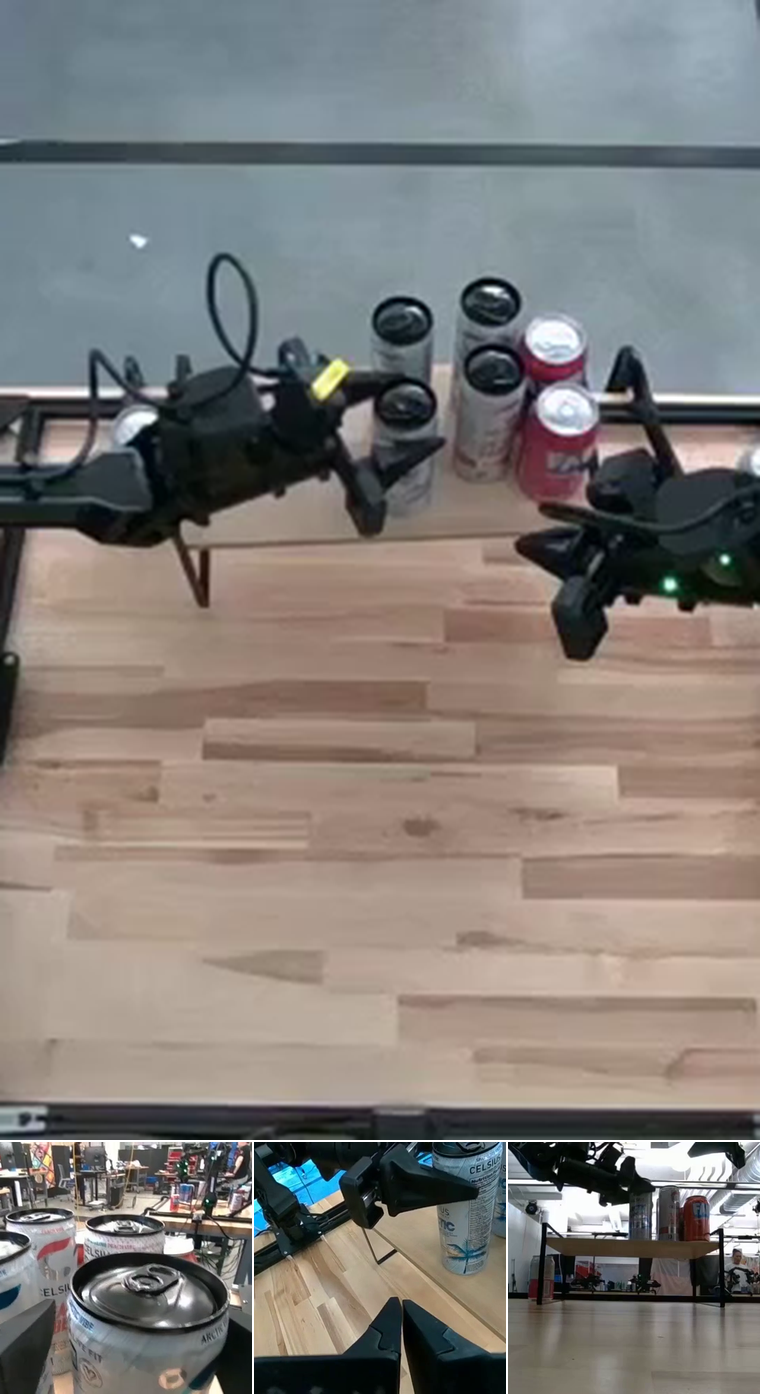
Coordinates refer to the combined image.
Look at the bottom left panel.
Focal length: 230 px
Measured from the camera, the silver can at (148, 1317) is 7.0 centimetres away.
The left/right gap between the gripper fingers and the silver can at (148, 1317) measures 0.5 centimetres to the right.
